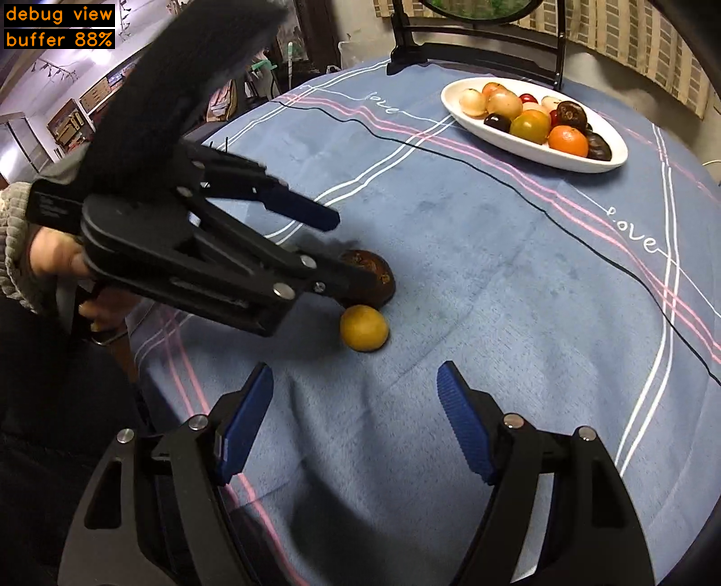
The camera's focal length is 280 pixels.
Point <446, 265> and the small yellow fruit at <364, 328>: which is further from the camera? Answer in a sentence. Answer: The farther one is point <446, 265>.
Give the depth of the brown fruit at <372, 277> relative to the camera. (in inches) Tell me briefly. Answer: Estimated at 5.7 inches.
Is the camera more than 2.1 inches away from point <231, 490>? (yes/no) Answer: yes
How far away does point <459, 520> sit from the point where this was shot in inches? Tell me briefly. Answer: Around 4.0 inches.
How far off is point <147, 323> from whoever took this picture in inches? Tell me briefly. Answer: Depth: 8.0 inches.
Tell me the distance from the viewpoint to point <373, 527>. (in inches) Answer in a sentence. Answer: It's 4.3 inches away.
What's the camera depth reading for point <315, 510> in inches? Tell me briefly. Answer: Approximately 4.6 inches.
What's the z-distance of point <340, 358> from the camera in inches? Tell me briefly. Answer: Close to 6.4 inches.
